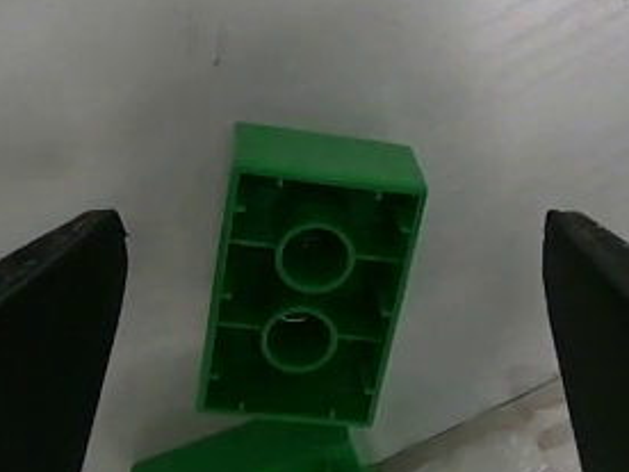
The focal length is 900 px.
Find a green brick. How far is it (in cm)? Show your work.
Location: (322, 210)
Opposite edges: (294, 420), (334, 137)
Apparent size = √((334 - 294)² + (420 - 137)²) = 286 px
Real size ≈ 5.0 cm
Distance from the camera = focal length · real size / apparent size = 900 · 5.0 / 286 = 15.7 cm
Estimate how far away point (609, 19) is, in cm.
16.0
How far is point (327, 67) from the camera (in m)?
0.16
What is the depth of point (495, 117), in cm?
16.4
